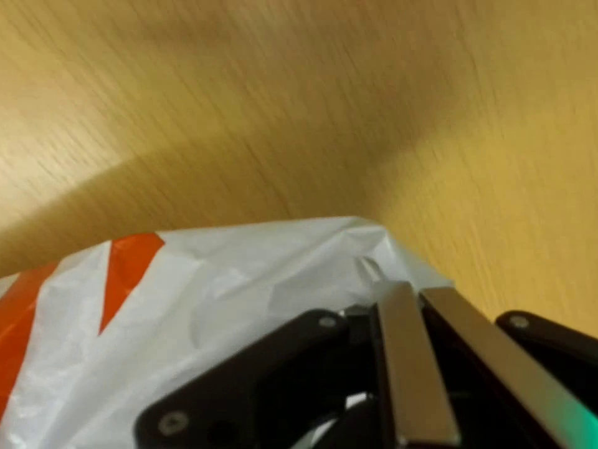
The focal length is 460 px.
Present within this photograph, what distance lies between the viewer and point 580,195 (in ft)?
0.942

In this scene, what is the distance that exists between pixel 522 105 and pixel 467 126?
1.35 inches

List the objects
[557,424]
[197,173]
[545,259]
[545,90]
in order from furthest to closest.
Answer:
[545,259] > [545,90] > [197,173] > [557,424]

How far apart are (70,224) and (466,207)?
21.2cm

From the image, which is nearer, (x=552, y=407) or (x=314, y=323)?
(x=552, y=407)

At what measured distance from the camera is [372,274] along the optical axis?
15.6cm

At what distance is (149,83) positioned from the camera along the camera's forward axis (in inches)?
7.83

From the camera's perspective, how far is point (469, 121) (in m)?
0.246

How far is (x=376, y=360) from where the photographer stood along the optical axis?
3.88 inches

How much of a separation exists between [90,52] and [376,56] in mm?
126

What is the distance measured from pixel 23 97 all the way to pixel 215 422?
0.552ft

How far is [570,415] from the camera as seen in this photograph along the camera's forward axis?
0.251 feet

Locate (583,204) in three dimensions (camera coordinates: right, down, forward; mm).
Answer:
(183, -13, 291)

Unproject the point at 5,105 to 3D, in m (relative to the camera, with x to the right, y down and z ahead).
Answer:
(-0.119, -0.049, 0.189)

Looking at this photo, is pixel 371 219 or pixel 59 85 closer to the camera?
pixel 59 85

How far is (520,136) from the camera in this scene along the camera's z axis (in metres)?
0.258

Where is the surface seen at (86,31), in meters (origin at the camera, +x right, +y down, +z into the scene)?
(-0.085, -0.077, 0.186)

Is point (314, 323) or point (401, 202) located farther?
point (401, 202)

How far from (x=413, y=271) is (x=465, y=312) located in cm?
3.5

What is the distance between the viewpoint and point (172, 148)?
8.35 inches

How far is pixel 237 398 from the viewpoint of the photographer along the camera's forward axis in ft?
0.295

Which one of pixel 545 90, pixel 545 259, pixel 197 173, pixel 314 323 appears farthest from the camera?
pixel 545 259

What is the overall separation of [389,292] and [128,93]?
5.58 inches
